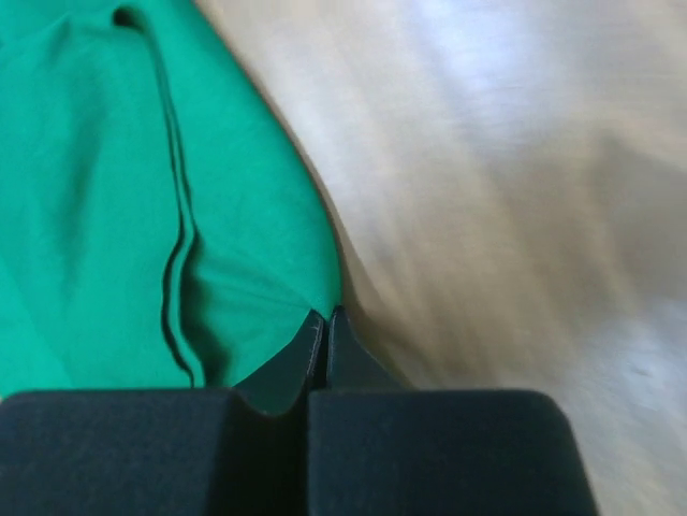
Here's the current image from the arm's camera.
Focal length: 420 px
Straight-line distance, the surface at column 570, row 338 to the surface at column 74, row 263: 208mm.
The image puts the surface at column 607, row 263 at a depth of 113mm.
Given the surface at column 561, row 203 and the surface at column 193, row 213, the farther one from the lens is the surface at column 193, row 213.
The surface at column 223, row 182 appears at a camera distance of 155mm.
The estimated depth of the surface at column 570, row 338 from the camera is 121mm.
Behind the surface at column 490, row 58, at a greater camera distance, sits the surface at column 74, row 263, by 82mm.
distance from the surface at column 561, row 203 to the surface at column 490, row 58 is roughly 44mm
